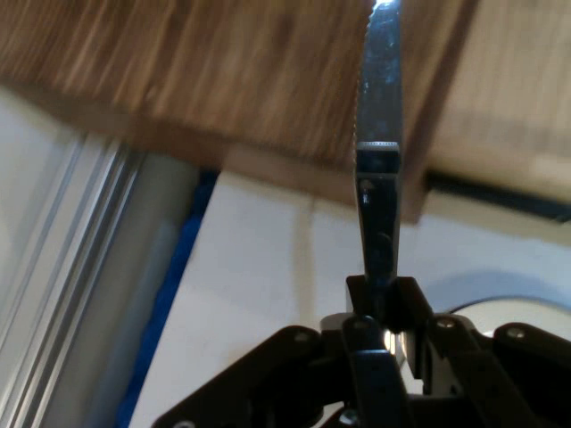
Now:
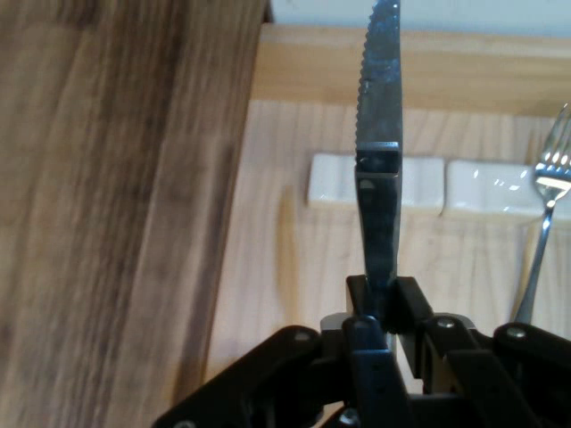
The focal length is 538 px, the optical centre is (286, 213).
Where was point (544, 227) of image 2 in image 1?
out of view
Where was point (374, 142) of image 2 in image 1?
moved
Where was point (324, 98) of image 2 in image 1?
out of view
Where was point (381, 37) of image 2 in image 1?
moved
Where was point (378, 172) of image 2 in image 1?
moved
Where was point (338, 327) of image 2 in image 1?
on the gripper
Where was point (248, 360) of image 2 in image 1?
on the gripper
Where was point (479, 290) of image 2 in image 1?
out of view
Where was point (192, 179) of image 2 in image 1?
out of view
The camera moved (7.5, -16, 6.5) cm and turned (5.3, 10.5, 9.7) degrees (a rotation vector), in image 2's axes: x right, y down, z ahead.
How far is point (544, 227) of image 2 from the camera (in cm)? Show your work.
Match in image 1: out of view, so can't triangulate
Depth ≈ 41.5 cm
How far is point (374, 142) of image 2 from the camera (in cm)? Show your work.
Match in image 1: it moved, so can't triangulate
Depth ≈ 15.2 cm
